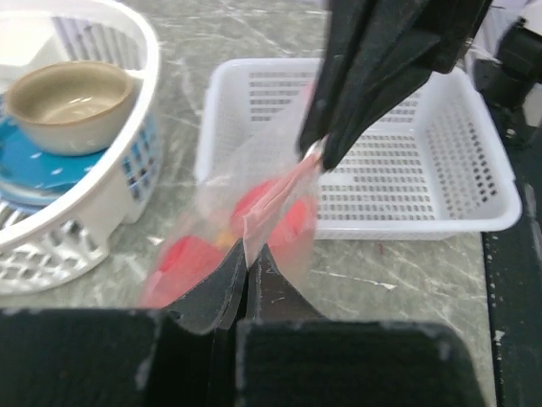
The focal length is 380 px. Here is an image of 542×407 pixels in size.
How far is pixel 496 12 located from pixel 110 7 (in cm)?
74.3

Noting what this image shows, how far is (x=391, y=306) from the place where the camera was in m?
0.441

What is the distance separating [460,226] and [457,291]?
0.115 m

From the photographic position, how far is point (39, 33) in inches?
21.29

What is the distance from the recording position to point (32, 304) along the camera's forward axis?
43.9 centimetres

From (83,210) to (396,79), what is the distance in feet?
1.037

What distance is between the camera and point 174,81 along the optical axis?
0.648 metres

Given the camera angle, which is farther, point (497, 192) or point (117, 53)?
point (117, 53)

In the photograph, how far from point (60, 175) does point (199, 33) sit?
0.427 m

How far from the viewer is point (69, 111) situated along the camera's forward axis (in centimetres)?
49.9

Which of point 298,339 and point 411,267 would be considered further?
point 411,267

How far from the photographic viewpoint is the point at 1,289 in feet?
1.389

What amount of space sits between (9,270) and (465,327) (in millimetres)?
552

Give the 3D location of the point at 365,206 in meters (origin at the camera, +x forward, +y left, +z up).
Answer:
(0.515, -0.130, -0.004)

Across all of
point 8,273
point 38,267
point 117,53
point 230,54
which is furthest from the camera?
point 230,54

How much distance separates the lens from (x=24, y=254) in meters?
0.387

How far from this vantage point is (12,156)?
44.8 cm

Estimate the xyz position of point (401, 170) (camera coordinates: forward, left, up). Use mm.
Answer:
(547, -191, 47)

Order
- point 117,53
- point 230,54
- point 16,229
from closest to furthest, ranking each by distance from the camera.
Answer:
point 16,229 → point 117,53 → point 230,54

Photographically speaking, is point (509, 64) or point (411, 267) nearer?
point (411, 267)

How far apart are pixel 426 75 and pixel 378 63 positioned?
0.052 metres

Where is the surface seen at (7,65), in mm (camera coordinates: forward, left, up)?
(514, 368, 192)

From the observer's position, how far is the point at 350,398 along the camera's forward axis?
29mm
